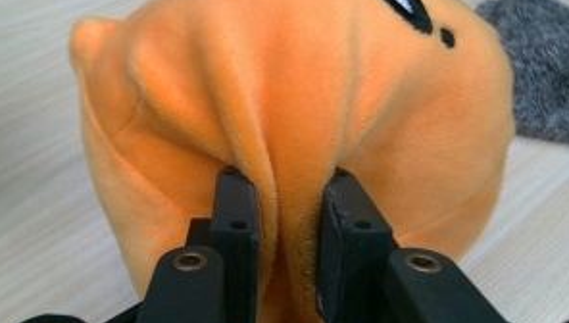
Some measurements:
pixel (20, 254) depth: 0.189 m.
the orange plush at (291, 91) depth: 0.092 m.
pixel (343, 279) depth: 0.079 m.
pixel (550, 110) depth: 0.256 m.
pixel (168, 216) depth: 0.109 m.
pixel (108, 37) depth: 0.117 m.
